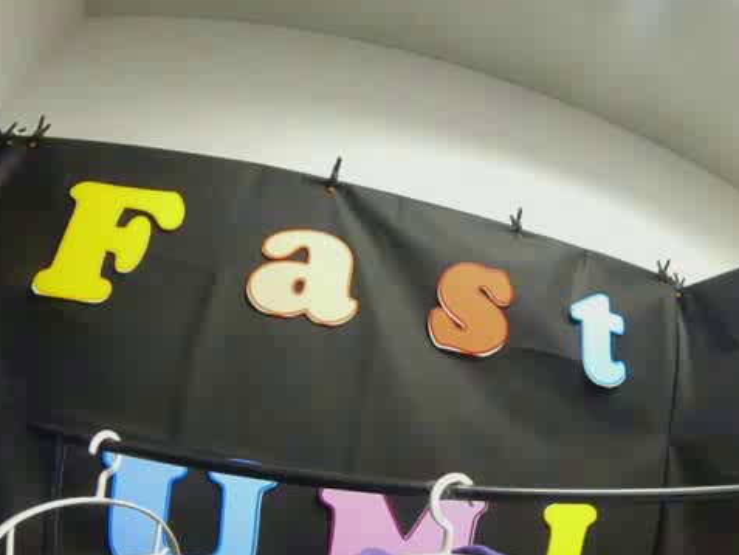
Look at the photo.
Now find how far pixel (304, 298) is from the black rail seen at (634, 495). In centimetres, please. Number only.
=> 76.7
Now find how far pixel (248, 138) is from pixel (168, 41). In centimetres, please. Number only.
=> 100.3
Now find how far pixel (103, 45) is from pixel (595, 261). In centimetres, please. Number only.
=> 258.0
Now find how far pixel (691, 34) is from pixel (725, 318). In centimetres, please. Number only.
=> 164.5
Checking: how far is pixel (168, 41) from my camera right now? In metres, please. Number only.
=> 2.171
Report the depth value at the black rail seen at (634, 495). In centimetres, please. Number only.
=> 38.6
